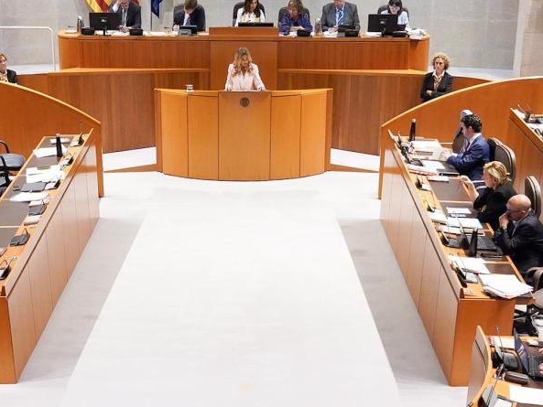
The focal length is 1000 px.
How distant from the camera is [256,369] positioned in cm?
822

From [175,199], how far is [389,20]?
4.40 m

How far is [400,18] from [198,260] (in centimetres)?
629

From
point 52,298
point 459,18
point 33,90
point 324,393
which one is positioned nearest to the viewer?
point 324,393

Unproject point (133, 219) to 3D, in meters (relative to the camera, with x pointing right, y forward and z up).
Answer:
(-1.64, 11.85, -0.20)

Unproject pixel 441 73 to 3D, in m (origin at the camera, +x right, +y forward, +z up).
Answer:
(2.35, 14.12, 1.78)

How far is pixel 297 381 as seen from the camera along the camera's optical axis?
802 cm

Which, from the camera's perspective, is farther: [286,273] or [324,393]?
[286,273]

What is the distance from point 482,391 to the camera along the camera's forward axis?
19.9 ft

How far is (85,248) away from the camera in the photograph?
10941mm

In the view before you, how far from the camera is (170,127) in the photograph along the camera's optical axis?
44.1 ft

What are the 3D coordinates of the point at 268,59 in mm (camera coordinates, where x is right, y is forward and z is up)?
(-47, 14467, 2033)

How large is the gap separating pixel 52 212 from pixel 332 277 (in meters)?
2.89

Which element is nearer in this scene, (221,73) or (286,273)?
(286,273)

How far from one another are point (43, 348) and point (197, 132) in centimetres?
529

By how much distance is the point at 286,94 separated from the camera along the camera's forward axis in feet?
43.4

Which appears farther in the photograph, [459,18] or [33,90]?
[459,18]

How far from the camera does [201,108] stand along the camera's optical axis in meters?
13.2

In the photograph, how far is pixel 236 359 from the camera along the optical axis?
8.37 m

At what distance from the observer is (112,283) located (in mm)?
9997

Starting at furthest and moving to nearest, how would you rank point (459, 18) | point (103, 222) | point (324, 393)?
point (459, 18) → point (103, 222) → point (324, 393)

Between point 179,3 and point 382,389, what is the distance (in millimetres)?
11631

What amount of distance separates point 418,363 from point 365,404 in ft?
2.87
